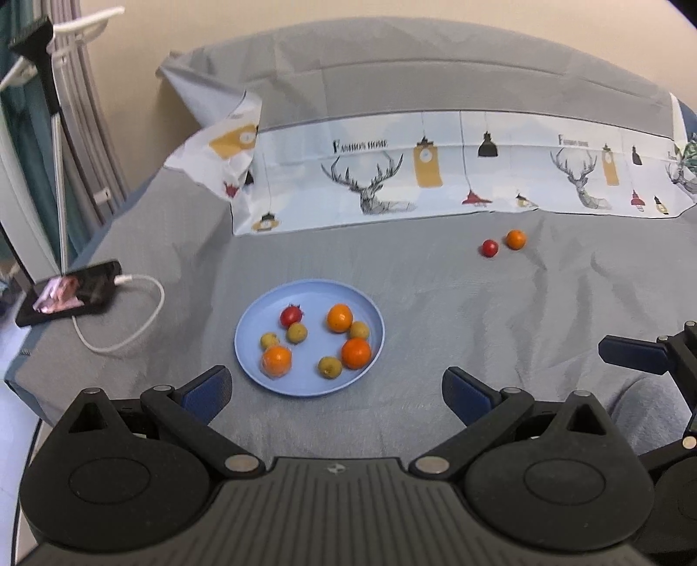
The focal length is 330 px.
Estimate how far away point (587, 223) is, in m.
0.594
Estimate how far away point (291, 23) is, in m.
0.615
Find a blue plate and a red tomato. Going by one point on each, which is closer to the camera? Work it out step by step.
Blue plate: at (316, 295), depth ≈ 48.2 cm
Red tomato: at (291, 315), depth ≈ 43.7 cm
Compare the depths: 43.7 < 48.2
Closer: red tomato
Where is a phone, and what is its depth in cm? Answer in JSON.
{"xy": [83, 291], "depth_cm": 27.6}
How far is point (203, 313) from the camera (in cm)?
44.8
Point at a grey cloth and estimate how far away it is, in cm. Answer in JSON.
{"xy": [526, 317], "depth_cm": 42.9}
